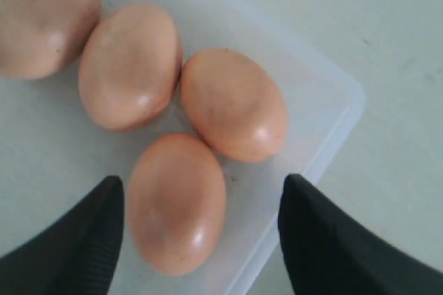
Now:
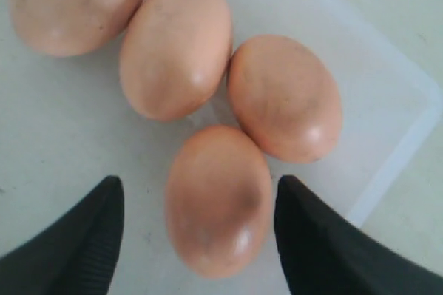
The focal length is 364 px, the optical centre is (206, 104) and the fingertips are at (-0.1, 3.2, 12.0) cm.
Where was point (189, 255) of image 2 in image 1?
[150, 252]
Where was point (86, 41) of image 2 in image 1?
[46, 64]
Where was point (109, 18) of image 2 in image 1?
[64, 42]
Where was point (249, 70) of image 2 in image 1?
[196, 81]
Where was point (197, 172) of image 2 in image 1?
[154, 176]
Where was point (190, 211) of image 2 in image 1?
[149, 212]
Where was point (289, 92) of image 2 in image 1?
[233, 99]
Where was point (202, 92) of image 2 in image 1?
[155, 104]
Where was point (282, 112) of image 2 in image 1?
[228, 117]
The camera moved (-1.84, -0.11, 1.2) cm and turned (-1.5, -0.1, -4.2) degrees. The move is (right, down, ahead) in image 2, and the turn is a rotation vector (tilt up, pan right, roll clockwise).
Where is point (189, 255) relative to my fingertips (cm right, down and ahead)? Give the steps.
Same point in image 1: (150, 252)
Lens distortion: small
Without the rotation = (150, 252) rotated by (1.5, 0.1, 4.2) degrees = (141, 237)
Parallax in x = 141 − 189 = -48 px
Pixels from centre = 141 − 206 = -65 px
Depth = (focal length × move right − pixels from centre × move ahead) / parallax = (364 × (-1.84) − (-65) × 1.2) / (-48) = (-669.76 − (-78)) / (-48) = -591.76 / (-48) = 12.3 cm
Right of the camera = (x − centre x) × depth / focal length = (189 − 206) × 12.3 / 364 = -0.6 cm
Down from the camera = (y − centre y) × depth / focal length = (255 − 104) × 12.3 / 364 = 5.1 cm
Offset = (right, down, depth) − fingertips = (-0.6, 5.1, 12.3) − (-0.1, 3.2, 12.0) = (-0.5, 1.9, 0.3) cm
Between the fingers? no
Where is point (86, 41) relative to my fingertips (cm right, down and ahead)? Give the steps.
Same point in image 1: (46, 64)
Lens distortion: small
Without the rotation = (46, 64) rotated by (1.5, 0.1, 4.2) degrees = (50, 43)
Parallax in x = 50 − 86 = -36 px
Pixels from centre = 50 − 206 = -156 px
Depth = (focal length × move right − pixels from centre × move ahead) / parallax = (364 × (-1.84) − (-156) × 1.2) / (-36) = (-669.76 − (-187.2)) / (-36) = -482.56 / (-36) = 13.4 cm
Right of the camera = (x − centre x) × depth / focal length = (86 − 206) × 13.4 / 364 = -4.4 cm
Down from the camera = (y − centre y) × depth / focal length = (41 − 104) × 13.4 / 364 = -2.3 cm
Offset = (right, down, depth) − fingertips = (-4.4, -2.3, 13.4) − (-0.1, 3.2, 12.0) = (-4.3, -5.5, 1.4) cm
Between the fingers? no
